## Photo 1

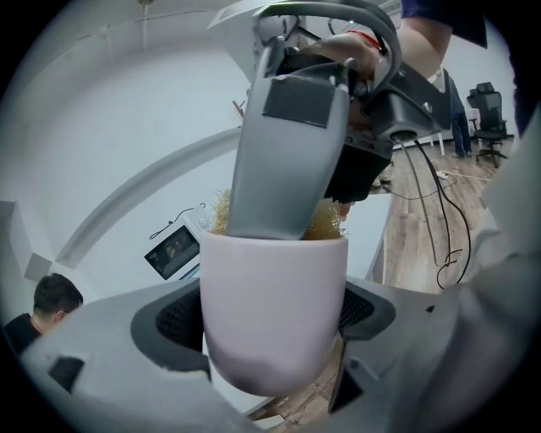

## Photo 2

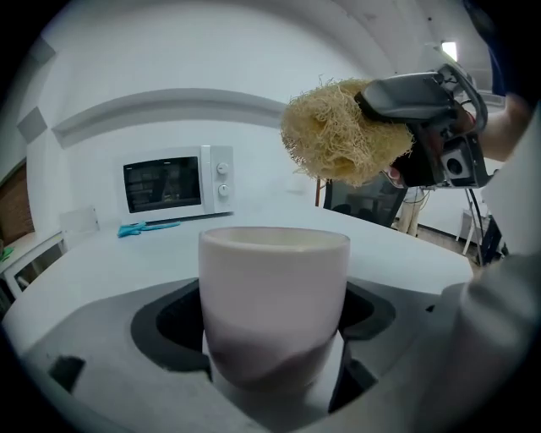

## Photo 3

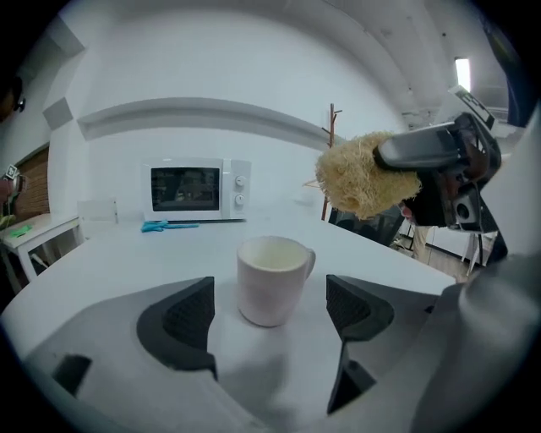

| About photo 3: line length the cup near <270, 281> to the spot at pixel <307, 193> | 117.9 cm |
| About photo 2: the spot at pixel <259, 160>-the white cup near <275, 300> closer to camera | the white cup near <275, 300> |
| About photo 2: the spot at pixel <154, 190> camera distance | 32.6 cm |
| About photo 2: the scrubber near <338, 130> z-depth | 5.4 cm |
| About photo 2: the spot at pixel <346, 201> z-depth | 70.0 cm |
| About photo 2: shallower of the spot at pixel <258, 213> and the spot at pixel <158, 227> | the spot at pixel <158, 227> |
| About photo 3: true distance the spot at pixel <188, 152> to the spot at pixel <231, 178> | 59.7 cm |
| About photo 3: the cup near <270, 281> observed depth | 10.4 cm |
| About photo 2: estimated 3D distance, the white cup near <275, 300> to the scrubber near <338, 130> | 9.0 cm |
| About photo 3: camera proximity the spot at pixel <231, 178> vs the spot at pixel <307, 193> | the spot at pixel <231, 178> |
